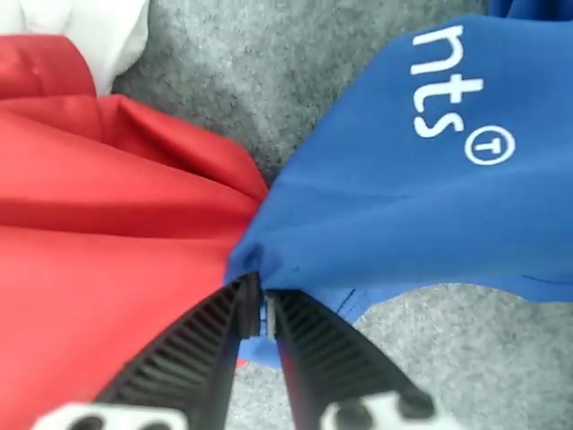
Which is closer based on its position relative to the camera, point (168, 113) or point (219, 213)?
point (219, 213)

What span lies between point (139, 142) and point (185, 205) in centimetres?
2.6

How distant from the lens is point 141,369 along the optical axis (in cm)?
8.7

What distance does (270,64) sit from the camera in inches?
6.21

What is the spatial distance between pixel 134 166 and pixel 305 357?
2.87 inches

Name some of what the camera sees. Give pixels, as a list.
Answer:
- blue shirt [404, 205]

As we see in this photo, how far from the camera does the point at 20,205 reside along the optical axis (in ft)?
0.35

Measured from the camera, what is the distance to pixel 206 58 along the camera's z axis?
0.16 meters

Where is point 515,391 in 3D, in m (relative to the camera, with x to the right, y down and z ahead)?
(0.110, 0.084, 0.193)

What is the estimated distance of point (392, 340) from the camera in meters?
0.19

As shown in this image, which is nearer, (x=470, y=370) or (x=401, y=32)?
(x=401, y=32)

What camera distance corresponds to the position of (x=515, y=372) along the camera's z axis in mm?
190

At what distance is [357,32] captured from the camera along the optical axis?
15.3 cm

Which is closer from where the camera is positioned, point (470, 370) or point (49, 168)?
point (49, 168)

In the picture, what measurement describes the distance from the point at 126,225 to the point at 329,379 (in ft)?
0.24

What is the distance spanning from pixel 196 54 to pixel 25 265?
0.10m

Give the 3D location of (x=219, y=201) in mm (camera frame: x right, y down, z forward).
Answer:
(-22, -5, 139)

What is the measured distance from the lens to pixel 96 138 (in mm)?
118
